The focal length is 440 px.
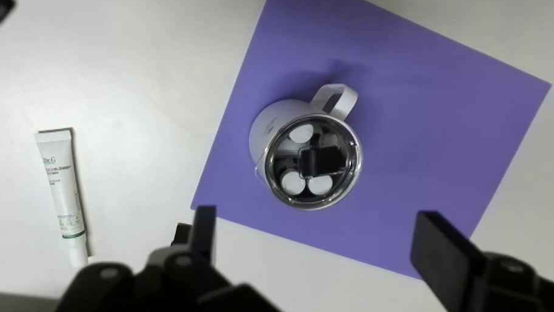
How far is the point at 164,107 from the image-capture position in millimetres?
444

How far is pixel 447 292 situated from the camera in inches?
5.66

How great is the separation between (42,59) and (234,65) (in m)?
0.184

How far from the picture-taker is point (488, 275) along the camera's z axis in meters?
0.119

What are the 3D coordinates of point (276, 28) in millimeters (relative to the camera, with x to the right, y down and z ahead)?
(-2, -125, 446)

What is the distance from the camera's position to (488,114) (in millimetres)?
515

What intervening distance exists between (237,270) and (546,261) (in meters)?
0.390

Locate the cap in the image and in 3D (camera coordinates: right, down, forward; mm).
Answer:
(79, 254), at (-208, 103, 445)

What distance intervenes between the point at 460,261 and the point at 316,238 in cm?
38.2

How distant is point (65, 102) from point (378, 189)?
1.135ft

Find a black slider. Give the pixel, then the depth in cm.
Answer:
[324,160], 39.3 cm

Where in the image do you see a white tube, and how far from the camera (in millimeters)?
(58, 188), 424 millimeters

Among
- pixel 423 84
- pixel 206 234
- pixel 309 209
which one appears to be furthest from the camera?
pixel 423 84

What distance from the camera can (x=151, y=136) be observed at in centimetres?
44.8

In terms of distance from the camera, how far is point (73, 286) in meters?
0.101

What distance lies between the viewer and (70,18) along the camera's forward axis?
0.407 meters

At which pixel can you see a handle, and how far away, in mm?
(346, 104), 394 mm

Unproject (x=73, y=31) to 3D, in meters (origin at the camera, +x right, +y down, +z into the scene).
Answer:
(-0.192, -0.117, 0.410)

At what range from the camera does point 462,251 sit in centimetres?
13.7

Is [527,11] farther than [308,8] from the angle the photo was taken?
Yes

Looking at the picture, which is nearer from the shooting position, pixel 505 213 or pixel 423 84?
pixel 423 84
